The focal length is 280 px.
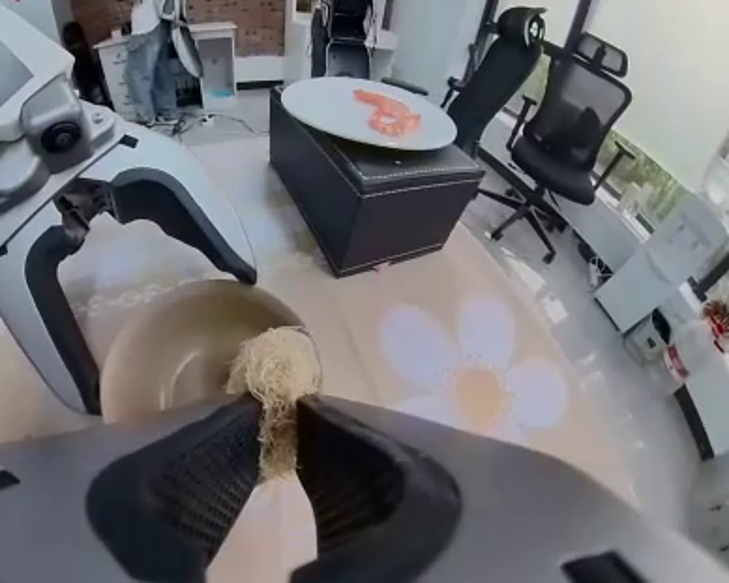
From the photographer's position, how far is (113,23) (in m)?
1.117

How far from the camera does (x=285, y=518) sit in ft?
0.473

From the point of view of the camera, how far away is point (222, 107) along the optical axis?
2.075 metres

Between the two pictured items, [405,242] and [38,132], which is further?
[405,242]

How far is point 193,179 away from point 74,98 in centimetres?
7.2

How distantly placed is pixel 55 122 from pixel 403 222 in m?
0.226

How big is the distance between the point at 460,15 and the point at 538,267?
7.496 ft

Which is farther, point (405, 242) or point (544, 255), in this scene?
point (544, 255)

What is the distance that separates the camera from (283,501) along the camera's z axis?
0.150 m

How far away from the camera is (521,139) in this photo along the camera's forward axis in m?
1.531

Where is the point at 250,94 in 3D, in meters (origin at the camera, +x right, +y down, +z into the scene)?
(-1.082, -2.039, 2.316)

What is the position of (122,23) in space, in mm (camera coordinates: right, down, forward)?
(-1906, -2313, 1168)

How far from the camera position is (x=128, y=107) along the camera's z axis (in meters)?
1.489

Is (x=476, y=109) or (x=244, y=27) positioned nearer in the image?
(x=476, y=109)

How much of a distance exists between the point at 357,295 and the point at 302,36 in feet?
9.302

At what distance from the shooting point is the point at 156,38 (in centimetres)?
117.3

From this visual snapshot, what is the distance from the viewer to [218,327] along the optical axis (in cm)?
16.5
